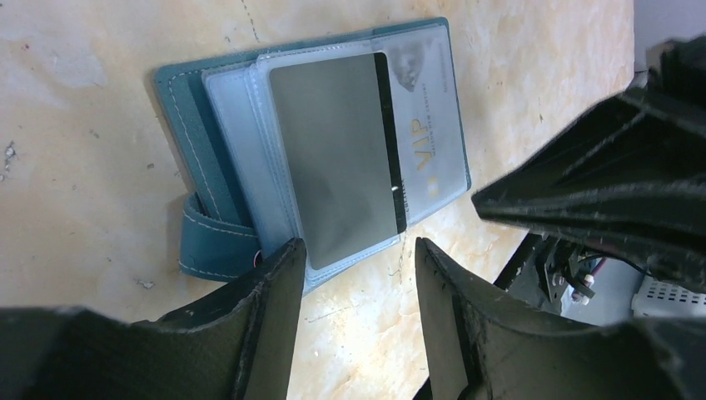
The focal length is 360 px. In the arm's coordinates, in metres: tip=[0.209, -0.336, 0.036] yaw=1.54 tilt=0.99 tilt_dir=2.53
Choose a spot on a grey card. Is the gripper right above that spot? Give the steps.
Grey card: pixel (325, 91)
Going straight down, the gripper lands at: (339, 241)
Error right in the picture ≈ -0.011 m
Error up in the picture ≈ 0.063 m
Picture right, in the arm's axes = (cos(yaw), sin(yaw)) = (cos(1.54), sin(1.54)) = (0.031, 1.000)
Picture up, in the arm's axes = (-sin(yaw), cos(yaw)) = (-1.000, 0.031)
Move = error right · picture right + error up · picture up = -0.011 · (0.031, 1.000) + 0.063 · (-1.000, 0.031) = (-0.063, -0.009) m
Target = tip + move = (0.209, -0.336) + (-0.063, -0.009) = (0.146, -0.345) m
Length of the move = √((-0.063)² + (-0.009)²) = 0.064 m
Lined up (within 0.02 m)? 0.064 ≥ 0.02, so no
